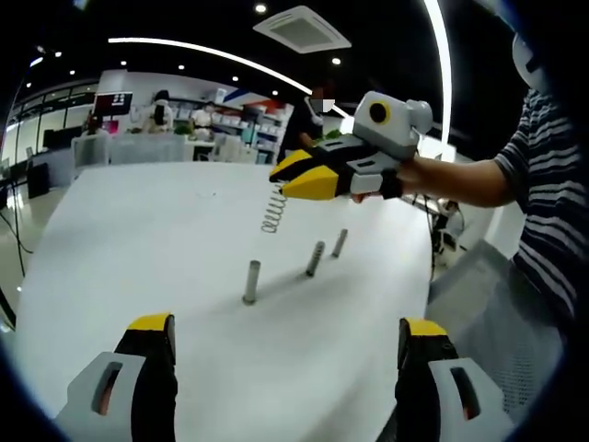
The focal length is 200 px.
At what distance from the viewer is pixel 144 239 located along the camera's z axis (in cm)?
26.1

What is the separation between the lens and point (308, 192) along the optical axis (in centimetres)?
16.8

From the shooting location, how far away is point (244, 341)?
6.63 inches

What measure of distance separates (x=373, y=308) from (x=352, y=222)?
0.39m

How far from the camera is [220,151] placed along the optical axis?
2541 mm

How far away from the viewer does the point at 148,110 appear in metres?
1.48

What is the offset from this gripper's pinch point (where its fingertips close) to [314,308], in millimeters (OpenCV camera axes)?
(25, 45, 119)

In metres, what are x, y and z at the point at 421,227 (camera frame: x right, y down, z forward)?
(0.678, -0.002, 0.856)

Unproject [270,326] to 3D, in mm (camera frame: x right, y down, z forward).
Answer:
(-24, 108, 195)

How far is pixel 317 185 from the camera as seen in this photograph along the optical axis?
0.17 meters

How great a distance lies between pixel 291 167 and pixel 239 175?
75.1 centimetres

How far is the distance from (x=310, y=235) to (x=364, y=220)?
319mm

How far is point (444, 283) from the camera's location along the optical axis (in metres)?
0.34

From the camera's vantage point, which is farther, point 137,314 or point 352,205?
point 352,205

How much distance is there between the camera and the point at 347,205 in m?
0.80

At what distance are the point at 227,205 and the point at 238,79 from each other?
16.863 ft

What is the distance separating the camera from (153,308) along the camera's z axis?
0.16 meters

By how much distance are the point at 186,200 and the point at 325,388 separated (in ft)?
1.62

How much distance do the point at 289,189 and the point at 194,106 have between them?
16.434ft

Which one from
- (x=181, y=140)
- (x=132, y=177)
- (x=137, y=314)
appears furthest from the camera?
(x=181, y=140)

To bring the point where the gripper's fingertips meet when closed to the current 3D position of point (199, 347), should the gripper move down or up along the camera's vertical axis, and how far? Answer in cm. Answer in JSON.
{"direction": "down", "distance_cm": 5.5}

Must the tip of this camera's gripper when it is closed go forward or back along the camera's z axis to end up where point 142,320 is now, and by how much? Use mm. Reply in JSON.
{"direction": "back", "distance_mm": 45}

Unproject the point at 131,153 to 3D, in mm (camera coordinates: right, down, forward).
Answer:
(-897, -419, 756)

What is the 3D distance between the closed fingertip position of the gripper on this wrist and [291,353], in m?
0.09

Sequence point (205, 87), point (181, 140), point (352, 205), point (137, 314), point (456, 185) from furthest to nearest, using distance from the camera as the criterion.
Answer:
point (205, 87), point (181, 140), point (352, 205), point (456, 185), point (137, 314)

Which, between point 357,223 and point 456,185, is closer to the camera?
point 456,185

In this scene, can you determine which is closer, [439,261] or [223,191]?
[223,191]
